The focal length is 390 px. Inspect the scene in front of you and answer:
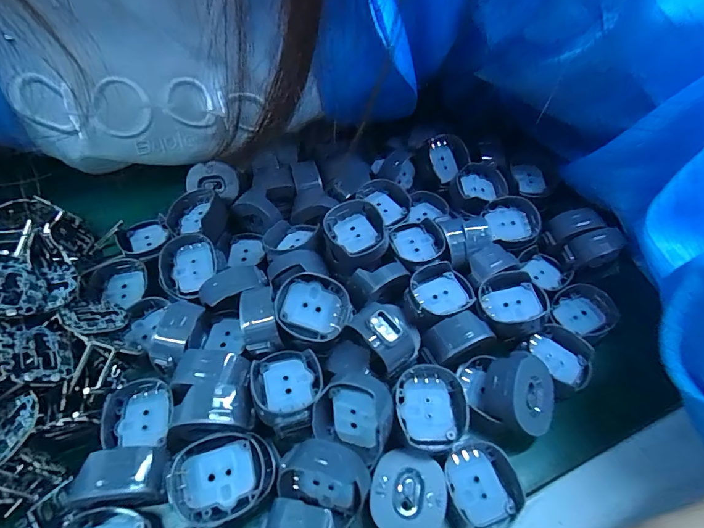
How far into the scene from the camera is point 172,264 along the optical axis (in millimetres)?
177

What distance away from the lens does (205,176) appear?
0.210 meters

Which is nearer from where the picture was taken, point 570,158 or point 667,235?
point 667,235

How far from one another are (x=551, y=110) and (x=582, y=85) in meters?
0.020

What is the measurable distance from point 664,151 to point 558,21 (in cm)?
7.0

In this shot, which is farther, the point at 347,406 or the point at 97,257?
the point at 97,257

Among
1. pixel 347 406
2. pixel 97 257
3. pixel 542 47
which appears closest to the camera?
pixel 347 406

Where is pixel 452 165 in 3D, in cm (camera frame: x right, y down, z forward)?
(5.7, -5.5, 22.1)

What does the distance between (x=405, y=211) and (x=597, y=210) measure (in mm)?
95

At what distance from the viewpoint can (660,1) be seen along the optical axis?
141 millimetres

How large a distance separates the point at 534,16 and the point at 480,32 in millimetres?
22

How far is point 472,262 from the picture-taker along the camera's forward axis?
17.8cm

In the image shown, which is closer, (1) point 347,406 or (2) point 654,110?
(1) point 347,406

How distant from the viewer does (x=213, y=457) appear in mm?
128

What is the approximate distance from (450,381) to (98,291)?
15.9cm

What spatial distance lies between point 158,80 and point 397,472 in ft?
0.651

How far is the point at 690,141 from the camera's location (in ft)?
0.497

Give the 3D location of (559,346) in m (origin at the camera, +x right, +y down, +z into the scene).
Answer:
(0.090, 0.036, 0.168)

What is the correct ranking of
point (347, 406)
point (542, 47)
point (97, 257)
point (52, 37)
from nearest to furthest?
point (347, 406), point (52, 37), point (542, 47), point (97, 257)

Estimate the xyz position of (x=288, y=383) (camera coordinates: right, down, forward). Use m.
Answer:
(-0.023, 0.044, 0.144)

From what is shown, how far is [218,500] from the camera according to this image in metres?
0.124

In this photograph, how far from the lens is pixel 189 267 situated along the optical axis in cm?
17.6

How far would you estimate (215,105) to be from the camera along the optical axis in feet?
0.643
